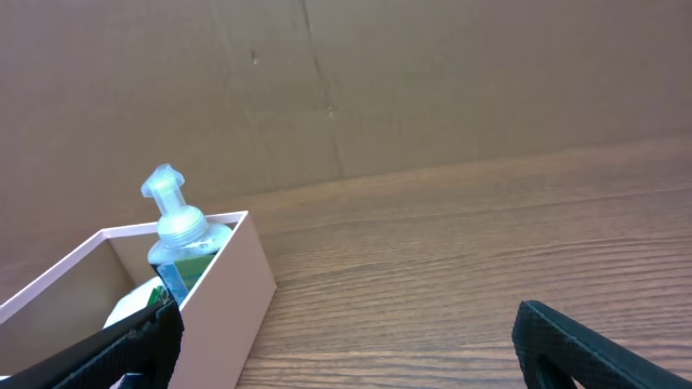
The camera is separated from the box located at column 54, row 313 by 13.3 inches.
The side offset from the fingertips to the box works out to 11.1 inches to the left.
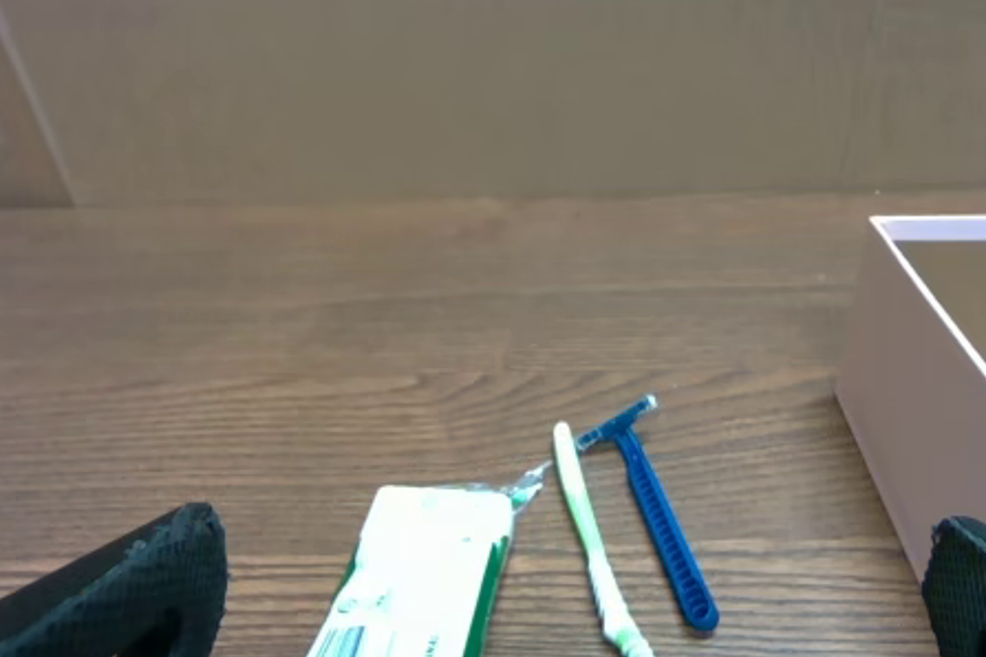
The camera is separated from the blue razor by 13.7 inches.
The side offset from the fingertips to the green toothbrush works out to 0.5 inches to the right.
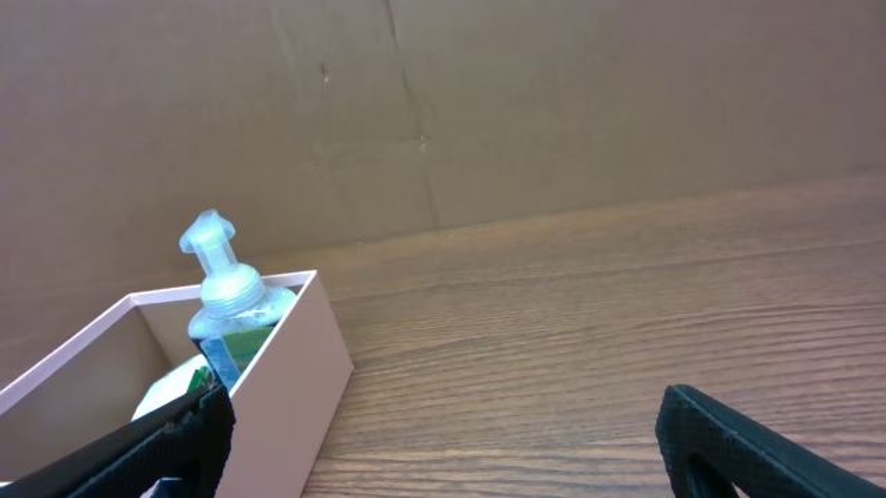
The camera is separated from the box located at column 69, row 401 by 13.3 inches.
The side offset from the fingertips to the box works out to 11.1 inches to the left.
